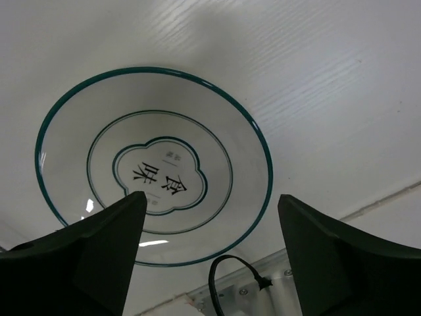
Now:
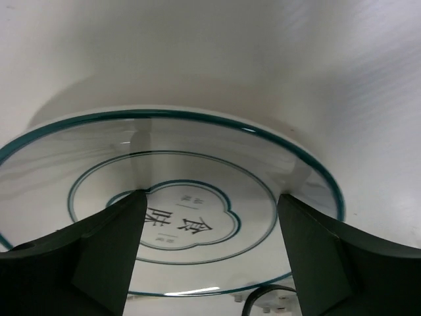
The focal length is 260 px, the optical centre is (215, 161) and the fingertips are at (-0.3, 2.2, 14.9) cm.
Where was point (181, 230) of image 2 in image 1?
[164, 189]
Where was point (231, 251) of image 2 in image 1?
[200, 218]
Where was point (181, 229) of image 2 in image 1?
[164, 188]
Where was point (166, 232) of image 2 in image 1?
[152, 191]
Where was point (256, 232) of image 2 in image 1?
[217, 197]
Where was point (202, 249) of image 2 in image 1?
[179, 215]
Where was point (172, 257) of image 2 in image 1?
[156, 223]
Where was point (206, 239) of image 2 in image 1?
[182, 203]
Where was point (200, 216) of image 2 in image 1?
[178, 174]
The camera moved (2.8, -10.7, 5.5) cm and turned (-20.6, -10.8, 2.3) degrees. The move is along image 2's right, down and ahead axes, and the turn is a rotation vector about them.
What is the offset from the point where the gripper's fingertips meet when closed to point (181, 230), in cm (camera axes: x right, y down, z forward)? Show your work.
Same point in image 1: (164, 189)
Lens distortion: small
Without the rotation = (164, 189) rotated by (20.6, 10.8, -2.3) degrees = (213, 95)
Parallax in y = 95 − 230 = -135 px
Pixels from centre = 95 − 161 = -66 px
Depth = (focal length × move down − pixels from centre × move ahead) ÷ parallax = (260 × (-10.7) − (-66) × 5.5) ÷ (-135) = (-2782 − (-363)) ÷ (-135) = -2419 ÷ (-135) = 17.9 cm
Right of the camera = (x − centre x) × depth ÷ focal length = (181 − 215) × 17.9 ÷ 260 = -2.3 cm
Down from the camera = (y − centre y) × depth ÷ focal length = (230 − 161) × 17.9 ÷ 260 = 4.8 cm
Offset = (right, down, depth) − fingertips = (-2.3, 4.8, 17.9) − (-0.3, 2.2, 14.9) = (-2.0, 2.6, 3.0) cm
Between the fingers? no
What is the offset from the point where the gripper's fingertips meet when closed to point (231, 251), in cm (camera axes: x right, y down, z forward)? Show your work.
Same point in image 1: (200, 218)
Lens distortion: small
Without the rotation = (200, 218) rotated by (20.6, 10.8, -2.3) degrees = (250, 123)
Parallax in y = 123 − 251 = -128 px
Pixels from centre = 123 − 161 = -38 px
Depth = (focal length × move down − pixels from centre × move ahead) ÷ parallax = (260 × (-10.7) − (-38) × 5.5) ÷ (-128) = (-2782 − (-209)) ÷ (-128) = -2573 ÷ (-128) = 20.1 cm
Right of the camera = (x − centre x) × depth ÷ focal length = (231 − 215) × 20.1 ÷ 260 = 1.2 cm
Down from the camera = (y − centre y) × depth ÷ focal length = (251 − 161) × 20.1 ÷ 260 = 7.0 cm
Offset = (right, down, depth) − fingertips = (1.2, 7.0, 20.1) − (-0.3, 2.2, 14.9) = (1.5, 4.8, 5.2) cm
Between the fingers? no
